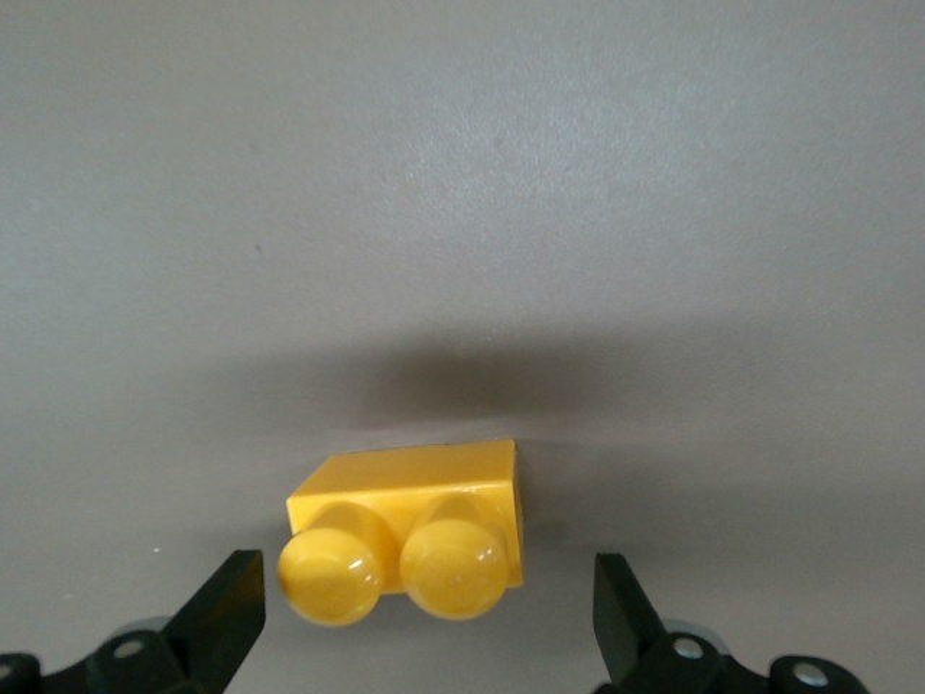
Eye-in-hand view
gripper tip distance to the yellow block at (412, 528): 0.034 meters.
